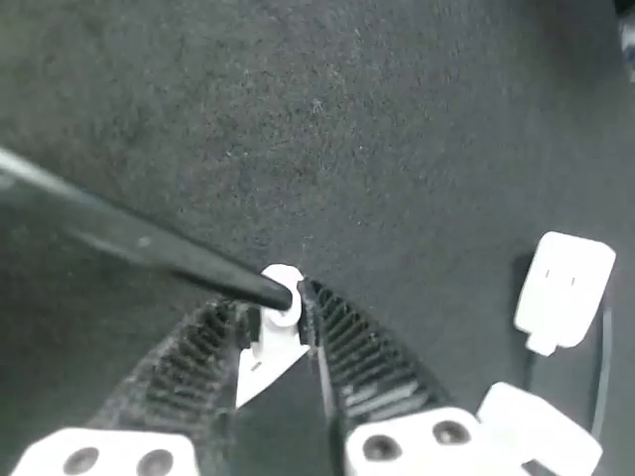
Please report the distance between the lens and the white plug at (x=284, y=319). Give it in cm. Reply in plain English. 12.1 centimetres, roughly.
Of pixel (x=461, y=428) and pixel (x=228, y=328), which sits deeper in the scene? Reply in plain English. It would be pixel (x=228, y=328).
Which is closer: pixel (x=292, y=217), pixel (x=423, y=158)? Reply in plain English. Pixel (x=292, y=217) is in front.
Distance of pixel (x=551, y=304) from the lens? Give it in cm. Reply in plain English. Maybe 21.4 centimetres.
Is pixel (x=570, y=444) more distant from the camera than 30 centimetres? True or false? false
